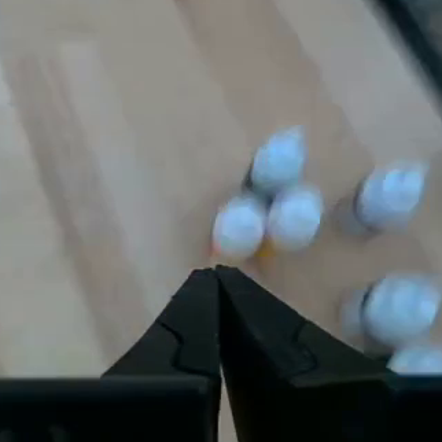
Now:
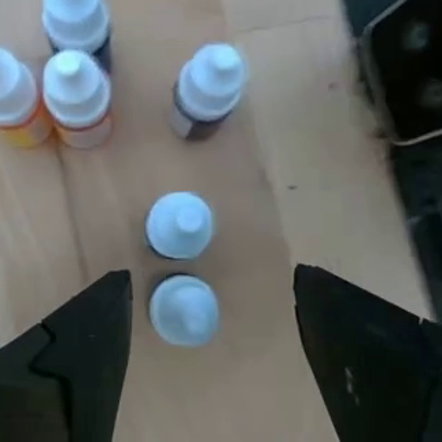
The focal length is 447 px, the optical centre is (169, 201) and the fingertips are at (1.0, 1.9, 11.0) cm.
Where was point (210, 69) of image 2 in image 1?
[396, 193]
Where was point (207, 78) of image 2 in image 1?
[397, 198]
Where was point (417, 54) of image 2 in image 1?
out of view
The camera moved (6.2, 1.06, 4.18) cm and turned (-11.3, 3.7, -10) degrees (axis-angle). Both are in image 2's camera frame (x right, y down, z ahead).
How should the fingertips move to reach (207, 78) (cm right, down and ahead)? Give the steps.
In image 1: (397, 198)
Lens distortion: small
Corrected for the turn = (397, 198) rotated by (11.3, -3.7, 10) degrees = (369, 147)
Disparity in x = 369 - 207 = 162 px
Pixels from centre = 369 - 169 = 200 px
Depth = (focal length × move right - pixels from centre × move ahead) / disparity = (447 × 6.2 - 200 × 4.18) / 162 = (2771.4 - 836) / 162 = 1935.4 / 162 = 11.9 cm
Right of the camera = (x - centre x) × depth / focal length = (207 - 169) × 11.9 / 447 = 1.0 cm
Down from the camera = (y - centre y) × depth / focal length = (78 - 201) × 11.9 / 447 = -3.3 cm
Offset = (right, down, depth) - fingertips = (1.0, -3.3, 11.9) - (1.0, 1.9, 11.0) = (0.0, -5.2, 0.9) cm
Is that point where the fingertips would close? no
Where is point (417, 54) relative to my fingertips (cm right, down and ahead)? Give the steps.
In image 1: out of view, so can't triangulate
Depth by eye ≈ 13.0 cm
Right of the camera = (x - centre x) × depth / focal length = (417 - 169) × 13.0 / 447 = 7.2 cm
Down from the camera = (y - centre y) × depth / focal length = (54 - 201) × 13.0 / 447 = -4.3 cm
Offset = (right, down, depth) - fingertips = (7.2, -4.3, 13.0) - (1.0, 1.9, 11.0) = (6.2, -6.2, 2.0) cm
Is that point where the fingertips would close? no
